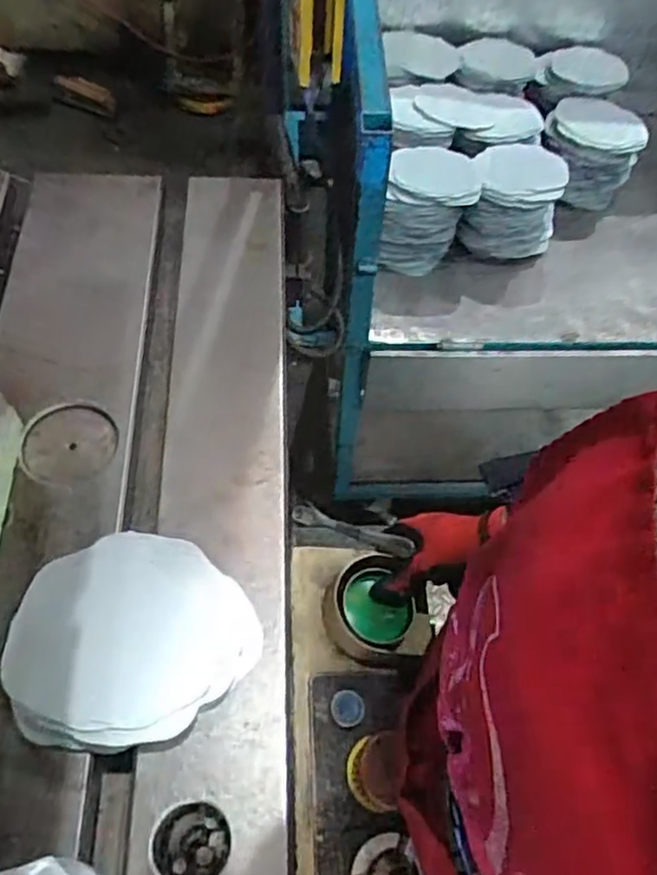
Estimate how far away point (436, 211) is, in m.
1.126
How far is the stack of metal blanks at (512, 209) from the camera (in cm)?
120.0
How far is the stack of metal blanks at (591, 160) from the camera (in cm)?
125.0
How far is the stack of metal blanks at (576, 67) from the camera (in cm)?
127.3
